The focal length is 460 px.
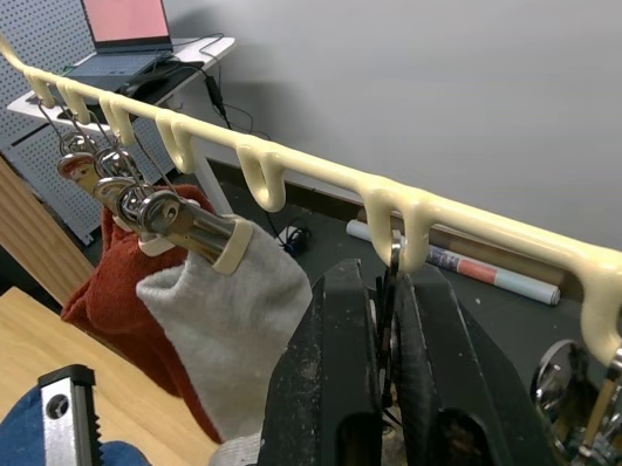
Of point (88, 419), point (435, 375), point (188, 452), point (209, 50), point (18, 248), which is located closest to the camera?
point (435, 375)

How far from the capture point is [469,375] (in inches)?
2.49

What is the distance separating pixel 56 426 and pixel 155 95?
0.96 metres

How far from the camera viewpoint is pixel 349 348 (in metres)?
0.07

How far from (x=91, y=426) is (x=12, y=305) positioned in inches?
19.53

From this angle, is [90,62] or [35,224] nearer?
[35,224]

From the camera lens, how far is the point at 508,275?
1.06 metres

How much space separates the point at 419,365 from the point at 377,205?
0.03 m

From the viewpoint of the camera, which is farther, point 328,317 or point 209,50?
point 209,50

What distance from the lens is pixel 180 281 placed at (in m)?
0.16

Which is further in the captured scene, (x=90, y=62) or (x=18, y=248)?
(x=90, y=62)

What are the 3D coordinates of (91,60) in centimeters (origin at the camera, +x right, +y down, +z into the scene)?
(-63.1, -49.8, 132.7)

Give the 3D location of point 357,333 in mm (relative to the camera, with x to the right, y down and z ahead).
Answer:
(7, 16, 71)

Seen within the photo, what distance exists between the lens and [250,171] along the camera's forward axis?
0.11 metres

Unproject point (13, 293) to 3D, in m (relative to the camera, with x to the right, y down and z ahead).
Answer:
(-0.353, 0.071, 0.557)

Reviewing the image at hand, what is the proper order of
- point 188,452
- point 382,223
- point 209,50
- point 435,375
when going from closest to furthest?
point 435,375 < point 382,223 < point 188,452 < point 209,50

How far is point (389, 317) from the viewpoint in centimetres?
8.7

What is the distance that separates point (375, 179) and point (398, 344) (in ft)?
0.10

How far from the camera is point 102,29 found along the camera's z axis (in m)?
1.29

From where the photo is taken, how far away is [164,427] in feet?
1.19

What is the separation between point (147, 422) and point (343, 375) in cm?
35.9

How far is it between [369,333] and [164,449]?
13.07 inches

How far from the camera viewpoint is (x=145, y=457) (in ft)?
1.14
